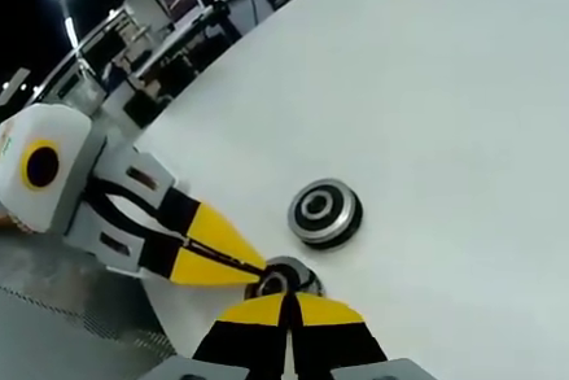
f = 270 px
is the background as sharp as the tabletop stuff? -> no, it's blurrier and darker
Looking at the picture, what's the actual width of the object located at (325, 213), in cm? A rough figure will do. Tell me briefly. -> 4cm or so.
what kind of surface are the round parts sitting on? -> a plain white tabletop
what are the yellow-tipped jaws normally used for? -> they're for gripping and picking things up.
